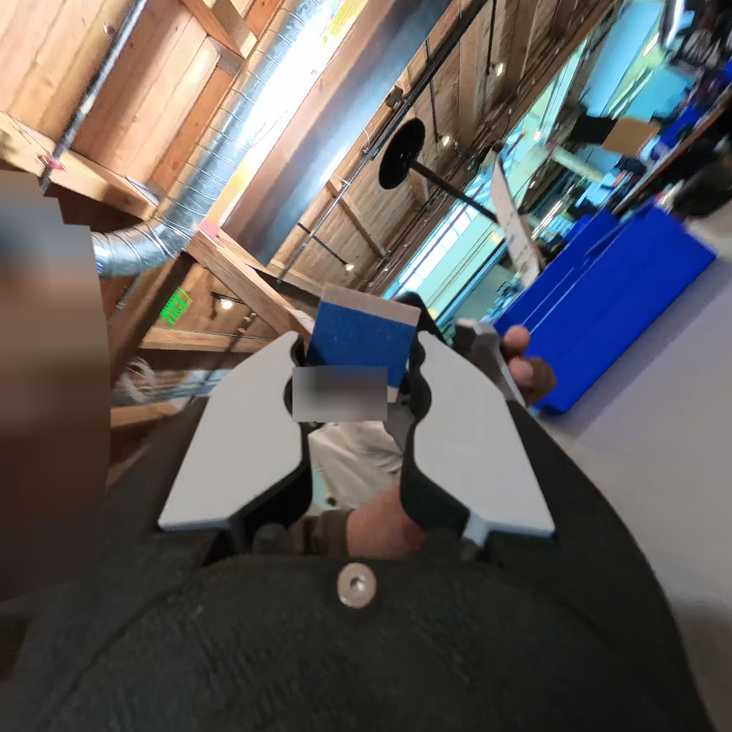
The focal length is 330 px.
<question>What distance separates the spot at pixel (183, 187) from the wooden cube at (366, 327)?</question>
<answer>roughly 8.0 ft</answer>
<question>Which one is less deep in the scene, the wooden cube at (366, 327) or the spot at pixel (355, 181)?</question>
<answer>the wooden cube at (366, 327)</answer>
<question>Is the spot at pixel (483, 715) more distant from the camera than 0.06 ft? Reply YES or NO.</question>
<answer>YES</answer>
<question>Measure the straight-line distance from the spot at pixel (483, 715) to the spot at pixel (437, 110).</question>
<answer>roughly 20.2 ft</answer>
